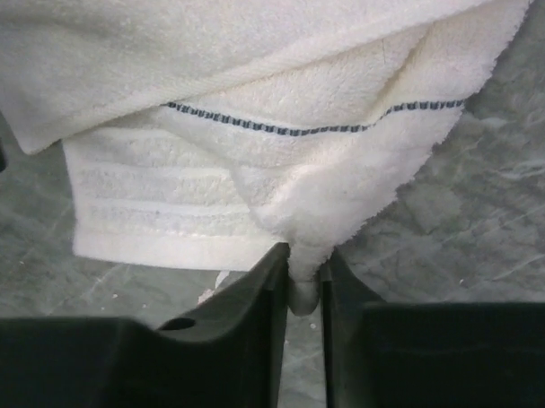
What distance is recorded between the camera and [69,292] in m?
0.18

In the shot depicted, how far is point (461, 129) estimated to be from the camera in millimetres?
130

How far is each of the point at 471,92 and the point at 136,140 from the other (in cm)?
11.6

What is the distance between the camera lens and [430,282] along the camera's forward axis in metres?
0.15

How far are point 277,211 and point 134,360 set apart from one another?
4.05 inches

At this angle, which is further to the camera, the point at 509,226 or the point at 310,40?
the point at 509,226

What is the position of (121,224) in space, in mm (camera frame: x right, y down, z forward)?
(-58, 8, 159)

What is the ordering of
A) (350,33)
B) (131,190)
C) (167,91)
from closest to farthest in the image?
(350,33) < (167,91) < (131,190)

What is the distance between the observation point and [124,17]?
0.408ft

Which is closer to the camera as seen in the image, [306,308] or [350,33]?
[350,33]

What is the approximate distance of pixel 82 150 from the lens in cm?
15.3

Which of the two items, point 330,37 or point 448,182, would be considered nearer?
point 330,37

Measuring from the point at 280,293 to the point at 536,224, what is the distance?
0.10m

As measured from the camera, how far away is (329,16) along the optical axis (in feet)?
0.37

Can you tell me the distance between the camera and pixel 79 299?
18.0 cm

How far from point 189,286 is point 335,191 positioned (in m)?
0.08

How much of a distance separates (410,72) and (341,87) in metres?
0.02

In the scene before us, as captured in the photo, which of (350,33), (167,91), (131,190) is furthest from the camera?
(131,190)

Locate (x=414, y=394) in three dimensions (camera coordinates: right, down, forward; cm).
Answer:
(1.1, 1.5, 2.9)

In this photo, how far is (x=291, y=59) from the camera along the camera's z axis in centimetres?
11.8

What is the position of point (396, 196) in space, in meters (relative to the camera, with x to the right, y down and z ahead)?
(0.046, -0.003, 0.139)

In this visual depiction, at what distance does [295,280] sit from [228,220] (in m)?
0.03

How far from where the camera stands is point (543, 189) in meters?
0.13
